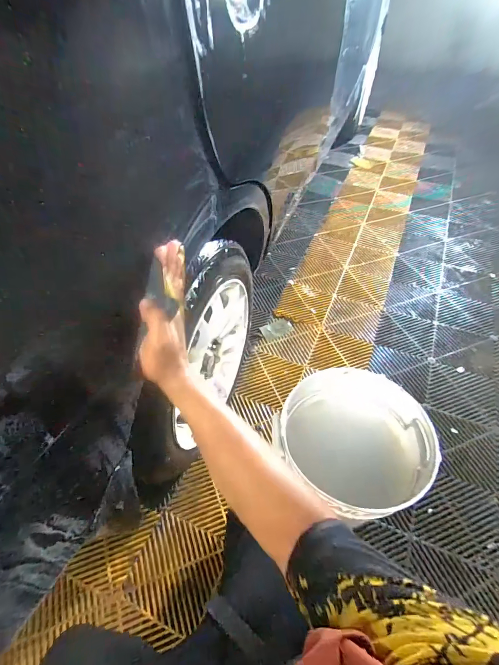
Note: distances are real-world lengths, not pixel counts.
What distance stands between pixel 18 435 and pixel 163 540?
600mm

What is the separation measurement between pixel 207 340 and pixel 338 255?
3.035 ft

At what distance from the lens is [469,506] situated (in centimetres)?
80.9

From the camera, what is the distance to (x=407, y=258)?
4.774 feet

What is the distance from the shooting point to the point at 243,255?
2.485 feet

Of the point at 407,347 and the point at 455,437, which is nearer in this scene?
the point at 455,437

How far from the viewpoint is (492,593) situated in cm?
69.0

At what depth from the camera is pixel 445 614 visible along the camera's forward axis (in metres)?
0.205

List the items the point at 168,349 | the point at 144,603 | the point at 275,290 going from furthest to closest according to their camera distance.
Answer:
the point at 275,290
the point at 144,603
the point at 168,349

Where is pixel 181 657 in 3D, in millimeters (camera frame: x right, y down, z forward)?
(-89, 428, 411)

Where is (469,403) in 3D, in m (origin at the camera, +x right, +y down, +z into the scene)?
(0.645, 0.209, 0.984)

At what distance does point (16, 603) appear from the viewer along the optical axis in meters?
0.366

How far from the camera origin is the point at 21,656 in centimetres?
57.8

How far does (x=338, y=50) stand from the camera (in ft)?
3.390

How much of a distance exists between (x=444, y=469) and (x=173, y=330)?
827 mm

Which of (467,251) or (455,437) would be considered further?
(467,251)

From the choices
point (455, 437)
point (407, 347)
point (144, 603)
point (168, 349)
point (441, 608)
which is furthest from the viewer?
point (407, 347)

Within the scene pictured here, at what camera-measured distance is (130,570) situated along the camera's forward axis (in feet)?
2.293

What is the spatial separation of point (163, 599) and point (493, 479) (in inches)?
33.24

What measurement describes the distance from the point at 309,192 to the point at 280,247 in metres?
0.484

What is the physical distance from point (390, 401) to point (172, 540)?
0.590m

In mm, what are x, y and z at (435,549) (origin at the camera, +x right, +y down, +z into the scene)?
(425, 498, 746)
